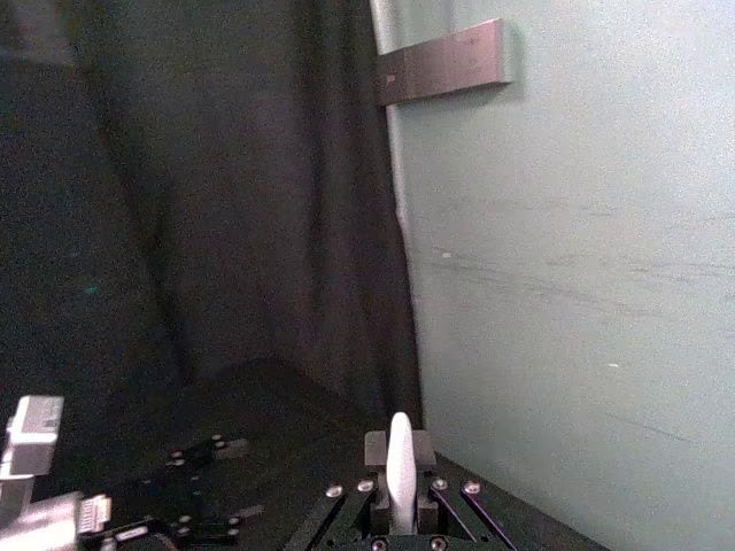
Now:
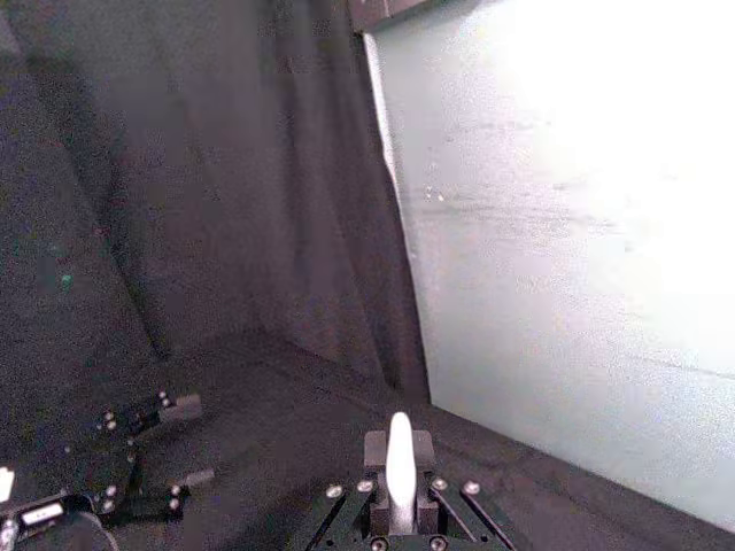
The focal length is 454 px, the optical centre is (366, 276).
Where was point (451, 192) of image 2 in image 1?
[455, 252]
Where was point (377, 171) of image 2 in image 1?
[390, 225]
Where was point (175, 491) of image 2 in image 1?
[233, 522]
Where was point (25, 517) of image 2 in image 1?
[118, 535]
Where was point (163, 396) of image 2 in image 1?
[218, 438]
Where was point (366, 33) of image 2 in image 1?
[391, 106]
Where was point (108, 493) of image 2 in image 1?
[182, 520]
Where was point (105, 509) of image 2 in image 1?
[180, 533]
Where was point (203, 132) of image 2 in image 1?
[241, 185]
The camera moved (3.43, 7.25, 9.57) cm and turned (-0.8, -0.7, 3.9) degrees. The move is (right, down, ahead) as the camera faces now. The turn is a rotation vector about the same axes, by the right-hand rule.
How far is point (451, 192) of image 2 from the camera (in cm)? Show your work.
In image 1: (455, 252)
Lens distortion: small
Corrected for the turn = (455, 252) rotated by (0.8, 0.7, -3.9) degrees = (459, 239)
Shift in y = 239 - 192 = 47 px
Pixels from centre = 239 - 276 = -37 px
Depth = (focal length · move down - pixels from centre · move ahead) / shift = (454 · 7.25 - (-37) · 9.57) / 47 = (3291.5 - (-354.09)) / 47 = 3645.59 / 47 = 77.6 cm
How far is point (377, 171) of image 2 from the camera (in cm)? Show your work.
In image 1: (390, 225)
Lens distortion: small
Corrected for the turn = (390, 225) rotated by (0.8, 0.7, -3.9) degrees = (392, 217)
Shift in y = 217 - 171 = 46 px
Pixels from centre = 217 - 276 = -59 px
Depth = (focal length · move down - pixels from centre · move ahead) / shift = (454 · 7.25 - (-59) · 9.57) / 46 = (3291.5 - (-564.63)) / 46 = 3856.13 / 46 = 83.8 cm
